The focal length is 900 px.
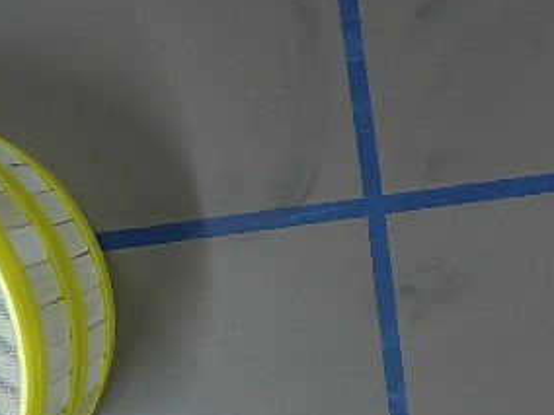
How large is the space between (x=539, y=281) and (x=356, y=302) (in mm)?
96

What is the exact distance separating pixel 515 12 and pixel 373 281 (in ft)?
0.506

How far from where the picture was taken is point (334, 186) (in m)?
0.467

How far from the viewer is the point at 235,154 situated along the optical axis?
46.9cm

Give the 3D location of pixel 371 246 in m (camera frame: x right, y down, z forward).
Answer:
(0.049, 0.020, 0.467)

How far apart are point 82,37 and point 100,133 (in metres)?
0.049

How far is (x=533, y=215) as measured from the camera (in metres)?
0.461

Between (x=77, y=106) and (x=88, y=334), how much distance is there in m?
0.121

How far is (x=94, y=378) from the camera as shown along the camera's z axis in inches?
17.63

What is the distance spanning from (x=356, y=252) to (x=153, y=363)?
0.403 ft

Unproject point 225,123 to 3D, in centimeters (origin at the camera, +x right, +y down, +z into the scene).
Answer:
(-2.6, -4.3, 46.9)

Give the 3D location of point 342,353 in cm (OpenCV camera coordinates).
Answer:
(3.5, 7.7, 47.1)

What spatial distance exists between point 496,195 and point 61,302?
0.222 metres

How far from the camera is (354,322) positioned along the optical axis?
0.470 m

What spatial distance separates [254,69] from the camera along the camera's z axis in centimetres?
46.6

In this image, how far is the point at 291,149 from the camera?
46.7 centimetres

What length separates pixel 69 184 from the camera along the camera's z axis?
475 mm

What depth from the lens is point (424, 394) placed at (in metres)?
0.470
